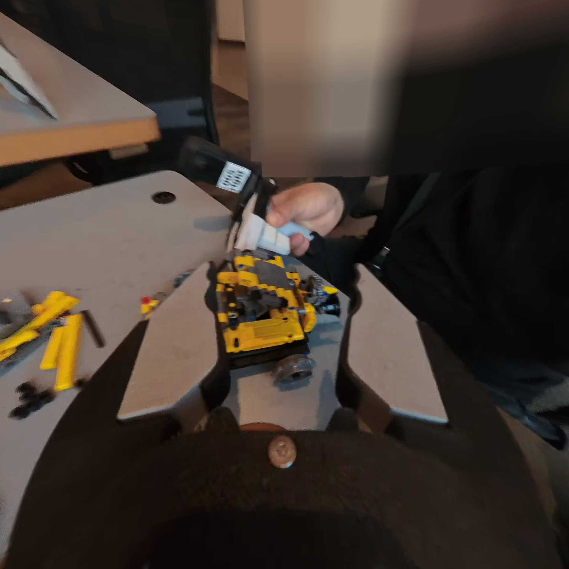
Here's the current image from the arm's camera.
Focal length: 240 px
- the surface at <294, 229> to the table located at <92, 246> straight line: 24.8 cm
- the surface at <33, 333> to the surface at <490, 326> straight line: 50.6 cm
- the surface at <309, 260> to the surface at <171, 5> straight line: 82.0 cm
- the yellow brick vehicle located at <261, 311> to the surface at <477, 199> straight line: 29.7 cm
